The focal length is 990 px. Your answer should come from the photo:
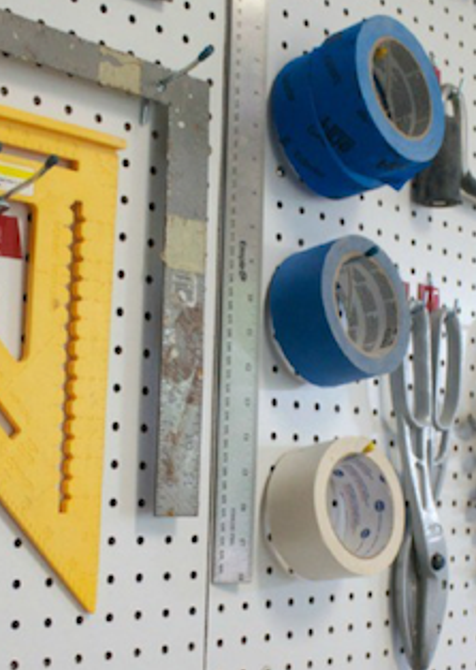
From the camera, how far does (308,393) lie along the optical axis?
3.57 feet

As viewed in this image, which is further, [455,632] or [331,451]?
[455,632]

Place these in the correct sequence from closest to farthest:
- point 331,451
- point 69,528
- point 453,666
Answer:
point 69,528
point 331,451
point 453,666

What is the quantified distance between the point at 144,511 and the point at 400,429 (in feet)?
1.29

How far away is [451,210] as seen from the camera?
4.36ft

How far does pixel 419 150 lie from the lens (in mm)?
1057

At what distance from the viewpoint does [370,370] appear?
3.34 feet

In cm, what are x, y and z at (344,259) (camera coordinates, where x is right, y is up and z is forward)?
(11, 8, 105)

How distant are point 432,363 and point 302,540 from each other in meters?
0.35

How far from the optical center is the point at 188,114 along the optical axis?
971 millimetres

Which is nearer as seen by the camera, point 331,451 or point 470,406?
point 331,451

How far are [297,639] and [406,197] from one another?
1.85ft

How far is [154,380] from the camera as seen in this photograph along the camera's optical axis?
0.93 m

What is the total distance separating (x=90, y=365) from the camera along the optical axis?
2.83 ft

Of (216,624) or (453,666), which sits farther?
(453,666)

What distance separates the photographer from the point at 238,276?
1011 mm

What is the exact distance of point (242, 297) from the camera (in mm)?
1010

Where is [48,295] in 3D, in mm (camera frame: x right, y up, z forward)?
(-162, 33, 842)

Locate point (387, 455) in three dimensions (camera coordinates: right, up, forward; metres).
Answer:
(0.18, -0.14, 1.18)

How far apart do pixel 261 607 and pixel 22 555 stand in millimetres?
302

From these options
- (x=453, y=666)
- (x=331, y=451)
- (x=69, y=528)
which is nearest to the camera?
(x=69, y=528)

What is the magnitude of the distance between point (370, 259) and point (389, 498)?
0.26 meters

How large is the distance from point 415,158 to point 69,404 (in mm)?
455
